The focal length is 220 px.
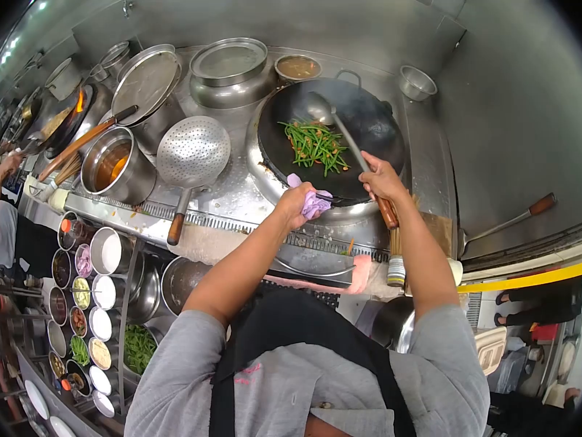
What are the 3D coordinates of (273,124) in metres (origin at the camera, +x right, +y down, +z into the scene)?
(-0.052, -0.279, 0.621)

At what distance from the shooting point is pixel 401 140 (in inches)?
24.20

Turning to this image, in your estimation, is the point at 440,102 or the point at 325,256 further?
the point at 440,102

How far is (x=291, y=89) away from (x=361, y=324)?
48.08 inches

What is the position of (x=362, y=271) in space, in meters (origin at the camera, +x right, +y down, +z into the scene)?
(0.201, 0.146, 0.591)

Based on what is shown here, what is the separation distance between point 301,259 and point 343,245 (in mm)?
159

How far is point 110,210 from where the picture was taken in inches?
23.48

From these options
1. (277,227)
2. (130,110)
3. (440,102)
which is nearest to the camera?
(277,227)

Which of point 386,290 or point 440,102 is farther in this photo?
point 440,102

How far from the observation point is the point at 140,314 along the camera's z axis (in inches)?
29.86

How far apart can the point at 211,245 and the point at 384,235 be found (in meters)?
0.545

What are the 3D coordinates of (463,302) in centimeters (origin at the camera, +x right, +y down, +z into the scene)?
(127.7, 60.8, 119.1)

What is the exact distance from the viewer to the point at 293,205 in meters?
0.447

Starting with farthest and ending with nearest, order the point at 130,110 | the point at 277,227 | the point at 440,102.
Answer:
the point at 440,102, the point at 130,110, the point at 277,227

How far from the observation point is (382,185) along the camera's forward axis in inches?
17.47

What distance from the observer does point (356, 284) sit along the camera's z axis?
1.910 ft

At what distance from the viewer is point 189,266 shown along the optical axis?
0.835 meters

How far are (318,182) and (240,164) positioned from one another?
0.909 feet

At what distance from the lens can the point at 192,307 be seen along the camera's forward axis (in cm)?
31.9

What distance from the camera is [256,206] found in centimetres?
69.5

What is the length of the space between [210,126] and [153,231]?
388 mm

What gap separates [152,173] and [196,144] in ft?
0.615
